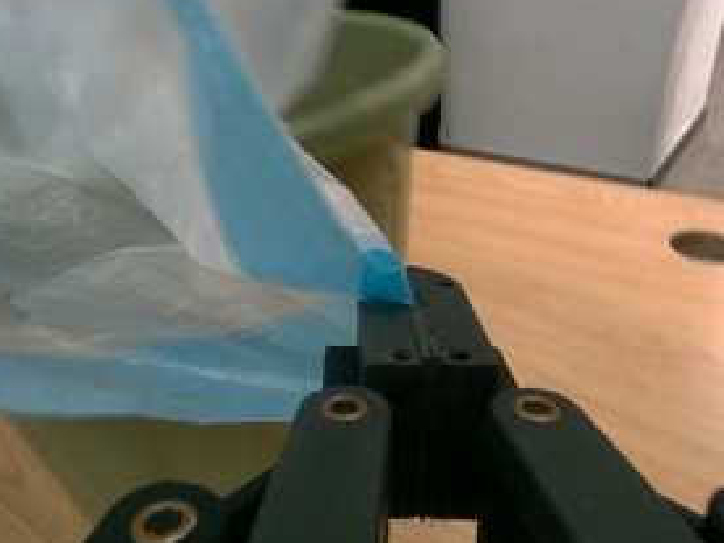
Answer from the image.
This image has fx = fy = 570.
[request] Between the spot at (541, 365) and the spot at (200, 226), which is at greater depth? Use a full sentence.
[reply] Of the spot at (541, 365) and the spot at (200, 226), the more distant from the viewpoint is the spot at (541, 365).
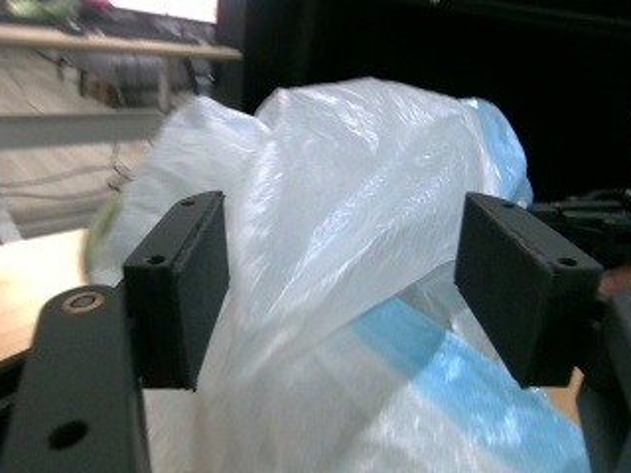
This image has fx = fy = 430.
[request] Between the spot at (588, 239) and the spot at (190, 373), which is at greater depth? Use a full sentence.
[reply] Of the spot at (588, 239) and the spot at (190, 373), the more distant from the viewpoint is the spot at (588, 239).
